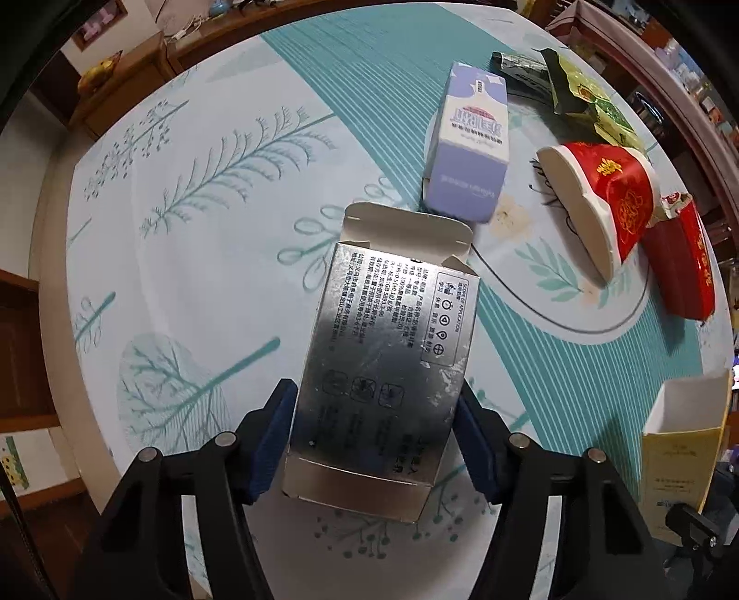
checking depth order, point x=343, y=94 or point x=588, y=466 nearer the camera?

point x=588, y=466

Point x=265, y=392: more than 0.2 metres from the lens or not?

no

Could you figure out which of point x=434, y=318 and point x=331, y=182 is farther away?

point x=331, y=182

Give the depth of point x=378, y=130 relative to the camera. I need it in meters. Number only.

0.139

Would you say point x=538, y=256 lies more than 0.2 metres from where the camera is?

no

Between point x=343, y=94 and point x=434, y=318, how far is it? I need it in meters. Number only.

0.155

